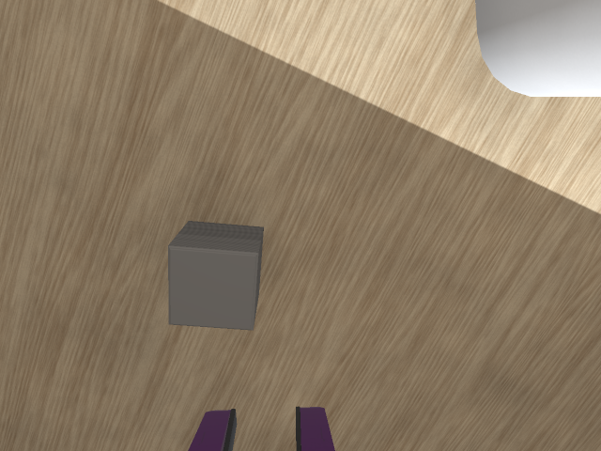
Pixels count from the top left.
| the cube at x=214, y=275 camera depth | 16 centimeters |
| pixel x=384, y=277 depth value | 20 centimeters |
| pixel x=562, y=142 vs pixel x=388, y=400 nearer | pixel x=562, y=142 |
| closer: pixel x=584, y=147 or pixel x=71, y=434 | pixel x=584, y=147 |
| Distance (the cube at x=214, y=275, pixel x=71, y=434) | 16 centimeters |
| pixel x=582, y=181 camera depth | 19 centimeters |
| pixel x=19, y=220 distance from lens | 19 centimeters |
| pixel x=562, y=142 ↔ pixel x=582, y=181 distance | 2 centimeters |
